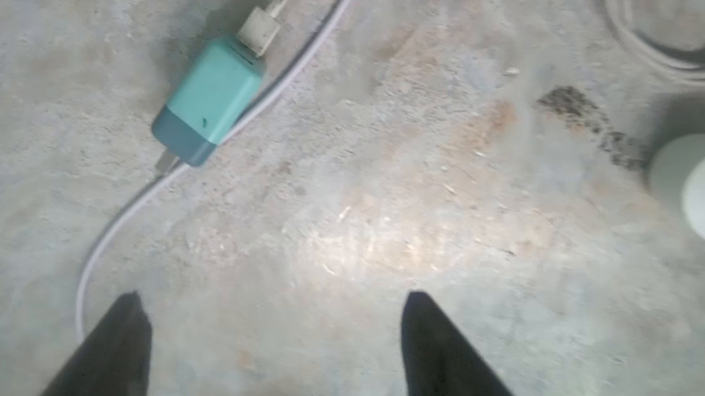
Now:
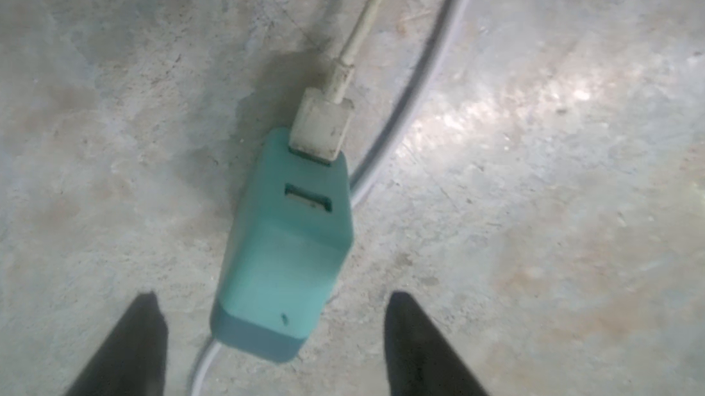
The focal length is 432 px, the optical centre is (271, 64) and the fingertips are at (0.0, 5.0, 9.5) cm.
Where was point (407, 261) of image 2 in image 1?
[287, 169]
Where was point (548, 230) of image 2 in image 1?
[382, 165]
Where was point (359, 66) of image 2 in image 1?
[291, 6]
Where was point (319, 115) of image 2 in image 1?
[259, 20]
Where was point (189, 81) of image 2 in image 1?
out of view
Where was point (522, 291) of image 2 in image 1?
[360, 216]
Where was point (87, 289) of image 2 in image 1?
[41, 138]
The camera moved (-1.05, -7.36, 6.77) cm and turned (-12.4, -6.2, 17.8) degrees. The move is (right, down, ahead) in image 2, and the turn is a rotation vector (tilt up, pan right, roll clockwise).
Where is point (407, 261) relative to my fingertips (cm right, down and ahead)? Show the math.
Same point in image 1: (287, 169)
Lens distortion: small
Corrected for the turn = (287, 169) rotated by (12.4, 6.2, -17.8) degrees = (349, 59)
Shift in y = 59 − 261 = -202 px
Pixels from centre = 59 − 64 = -5 px
Depth = (focal length × move down − pixels from centre × move ahead) / shift = (432 × (-7.36) − (-5) × 6.77) / (-202) = (-3179.52 − (-33.85)) / (-202) = -3145.67 / (-202) = 15.6 cm
Right of the camera ≈ 4.9 cm
Down from the camera ≈ 6.7 cm
Offset = (right, down, depth) − fingertips = (4.9, 6.7, 15.6) − (0.0, 5.0, 9.5) = (4.9, 1.7, 6.1) cm
Would the fingertips close on that exact spot? no
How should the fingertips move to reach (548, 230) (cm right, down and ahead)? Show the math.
Same point in image 1: (382, 165)
Lens distortion: small
Corrected for the turn = (382, 165) rotated by (12.4, 6.2, -17.8) degrees = (442, 27)
Shift in y = 27 − 230 = -203 px
Pixels from centre = 27 − 64 = -37 px
Depth = (focal length × move down − pixels from centre × move ahead) / shift = (432 × (-7.36) − (-37) × 6.77) / (-203) = (-3179.52 − (-250.49)) / (-203) = -2929.03 / (-203) = 14.4 cm
Right of the camera ≈ 9.3 cm
Down from the camera ≈ 5.2 cm
Offset = (right, down, depth) − fingertips = (9.3, 5.2, 14.4) − (0.0, 5.0, 9.5) = (9.3, 0.2, 4.9) cm
Would the fingertips close on that exact spot? no
